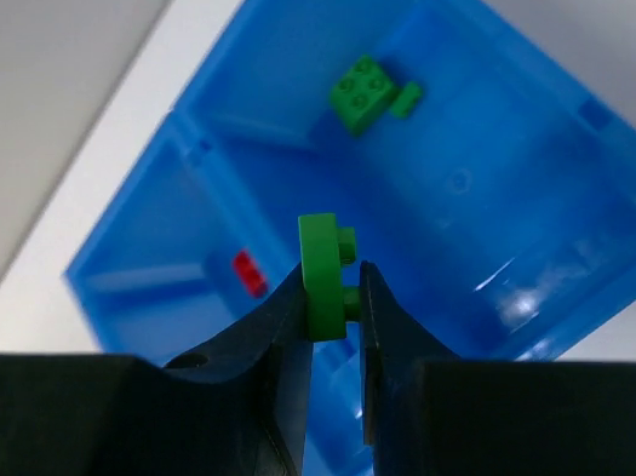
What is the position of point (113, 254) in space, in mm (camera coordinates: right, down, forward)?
(-143, 11, 345)

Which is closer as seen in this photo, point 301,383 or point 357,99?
point 301,383

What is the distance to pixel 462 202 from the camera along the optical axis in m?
0.297

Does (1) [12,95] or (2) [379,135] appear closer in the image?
(2) [379,135]

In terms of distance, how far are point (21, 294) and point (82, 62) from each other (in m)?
0.311

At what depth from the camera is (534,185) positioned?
0.890 feet

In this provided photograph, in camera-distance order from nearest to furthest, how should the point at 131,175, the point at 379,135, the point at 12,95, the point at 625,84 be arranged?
the point at 625,84 < the point at 131,175 < the point at 379,135 < the point at 12,95

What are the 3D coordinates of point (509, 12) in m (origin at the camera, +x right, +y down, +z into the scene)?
(0.118, -0.139, 0.277)

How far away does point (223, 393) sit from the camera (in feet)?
0.155

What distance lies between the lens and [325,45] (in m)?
0.294

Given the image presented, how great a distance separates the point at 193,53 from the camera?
1.423ft

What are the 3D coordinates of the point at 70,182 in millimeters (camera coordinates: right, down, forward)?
(-273, -63, 544)

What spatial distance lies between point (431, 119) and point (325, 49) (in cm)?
8.3

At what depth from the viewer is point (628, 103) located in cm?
24.4

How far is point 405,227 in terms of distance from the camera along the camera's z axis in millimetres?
317

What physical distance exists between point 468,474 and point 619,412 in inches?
0.44

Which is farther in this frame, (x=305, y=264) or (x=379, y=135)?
(x=379, y=135)

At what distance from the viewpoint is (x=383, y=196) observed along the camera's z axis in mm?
326

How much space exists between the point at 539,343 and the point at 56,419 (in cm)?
23.2

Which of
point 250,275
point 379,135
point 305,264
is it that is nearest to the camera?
point 305,264

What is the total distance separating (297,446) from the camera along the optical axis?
99 millimetres

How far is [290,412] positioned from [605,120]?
147mm

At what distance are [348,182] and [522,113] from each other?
126 millimetres
